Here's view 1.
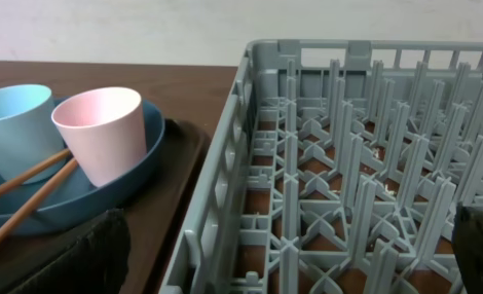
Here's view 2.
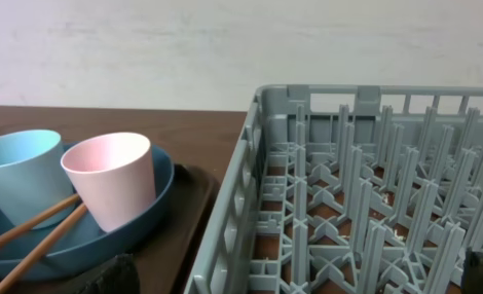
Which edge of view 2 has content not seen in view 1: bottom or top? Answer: top
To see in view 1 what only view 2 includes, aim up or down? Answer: up
